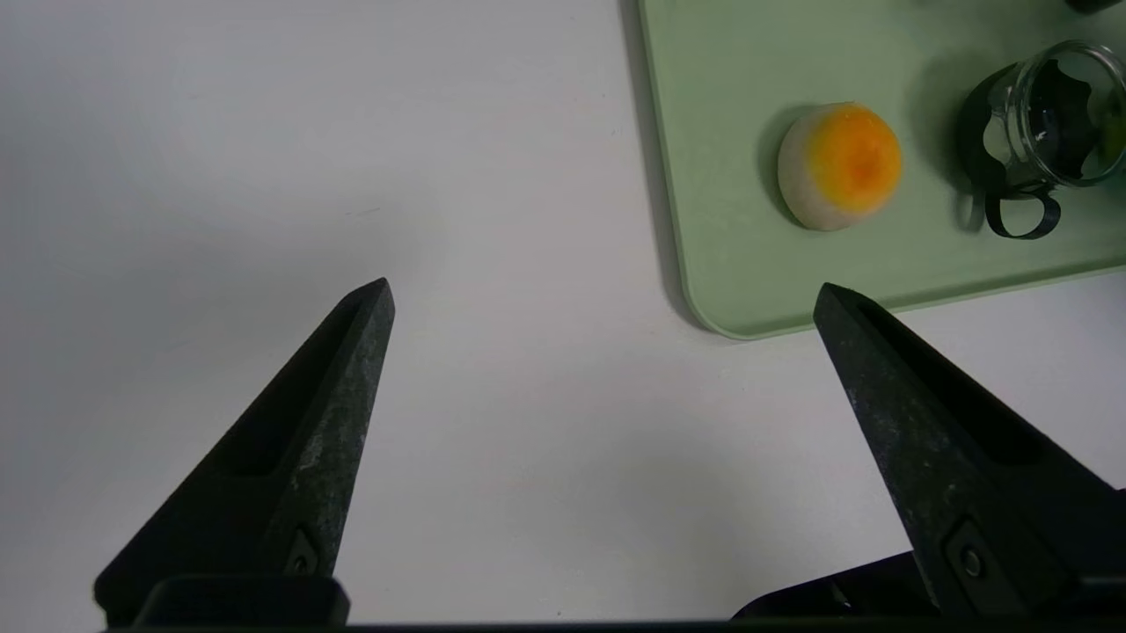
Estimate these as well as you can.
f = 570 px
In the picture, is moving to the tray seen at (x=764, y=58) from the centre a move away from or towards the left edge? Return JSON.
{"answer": "away from"}

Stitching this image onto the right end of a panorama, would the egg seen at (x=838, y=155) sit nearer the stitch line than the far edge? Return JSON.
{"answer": "no"}

